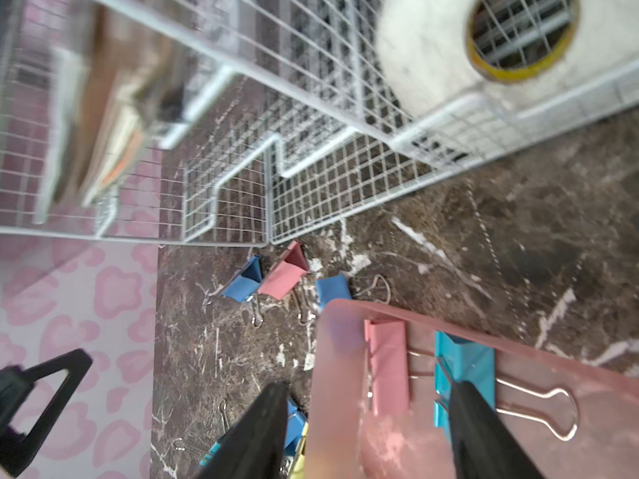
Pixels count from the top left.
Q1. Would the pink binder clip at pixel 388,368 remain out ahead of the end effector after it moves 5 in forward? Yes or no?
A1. no

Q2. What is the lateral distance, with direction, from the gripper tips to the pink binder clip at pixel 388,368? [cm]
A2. right by 1.5 cm

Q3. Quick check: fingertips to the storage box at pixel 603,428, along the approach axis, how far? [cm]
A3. 2.7 cm

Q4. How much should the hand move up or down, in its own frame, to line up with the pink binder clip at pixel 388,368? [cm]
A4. down by 8.2 cm

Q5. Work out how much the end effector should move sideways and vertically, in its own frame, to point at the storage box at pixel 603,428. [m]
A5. right by 0.106 m, down by 0.054 m

